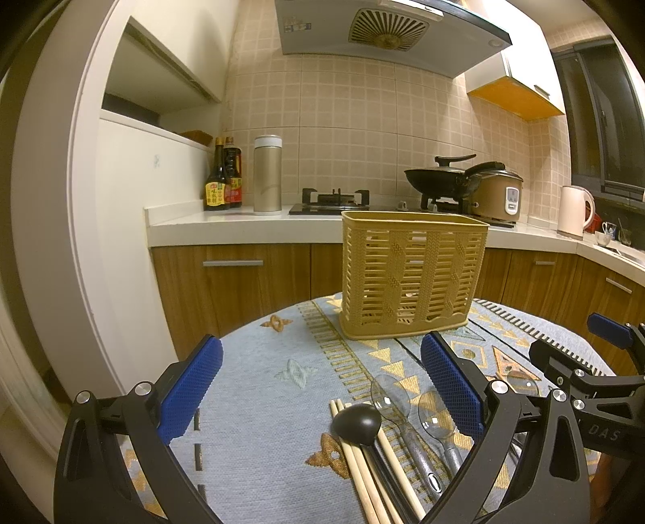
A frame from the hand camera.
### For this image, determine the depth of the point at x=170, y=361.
~55.9 centimetres

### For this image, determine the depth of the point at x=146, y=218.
~47.1 centimetres

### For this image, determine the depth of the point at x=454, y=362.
~8.0 centimetres

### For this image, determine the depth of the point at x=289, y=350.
~27.0 centimetres

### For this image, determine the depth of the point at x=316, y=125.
~98.0 centimetres

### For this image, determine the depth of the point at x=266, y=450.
~14.5 centimetres

